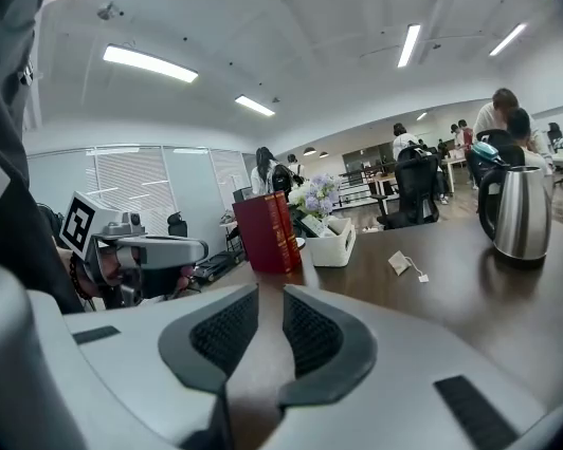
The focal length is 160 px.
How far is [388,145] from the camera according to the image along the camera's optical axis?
12.541 ft

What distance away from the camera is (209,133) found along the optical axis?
3102mm

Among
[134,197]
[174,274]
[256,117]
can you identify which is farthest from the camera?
[256,117]

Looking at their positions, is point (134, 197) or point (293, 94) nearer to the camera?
point (134, 197)

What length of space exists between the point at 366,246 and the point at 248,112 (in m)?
4.618

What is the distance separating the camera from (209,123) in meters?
3.085

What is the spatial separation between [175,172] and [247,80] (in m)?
2.572

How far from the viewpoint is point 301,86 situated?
330.7cm

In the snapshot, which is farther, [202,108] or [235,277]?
[202,108]

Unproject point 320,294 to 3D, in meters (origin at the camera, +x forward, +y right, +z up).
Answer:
(0.093, 0.023, -0.042)

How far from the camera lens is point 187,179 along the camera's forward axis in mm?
2647

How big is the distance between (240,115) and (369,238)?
460.6 cm

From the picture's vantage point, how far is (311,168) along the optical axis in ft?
16.138

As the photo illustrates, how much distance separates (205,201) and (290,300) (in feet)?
10.733

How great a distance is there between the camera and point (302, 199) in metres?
0.562

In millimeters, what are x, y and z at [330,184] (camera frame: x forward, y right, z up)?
(507, 164, 133)

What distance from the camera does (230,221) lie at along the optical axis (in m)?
2.853

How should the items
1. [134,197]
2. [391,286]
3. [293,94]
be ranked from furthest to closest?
[293,94] → [134,197] → [391,286]

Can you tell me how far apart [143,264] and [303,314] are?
18.0 centimetres

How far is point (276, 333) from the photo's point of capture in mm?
304

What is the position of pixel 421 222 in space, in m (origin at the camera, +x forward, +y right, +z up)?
(1.200, 1.269, -0.005)

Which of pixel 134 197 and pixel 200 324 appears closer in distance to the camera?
pixel 200 324

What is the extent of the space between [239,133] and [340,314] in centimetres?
488.6
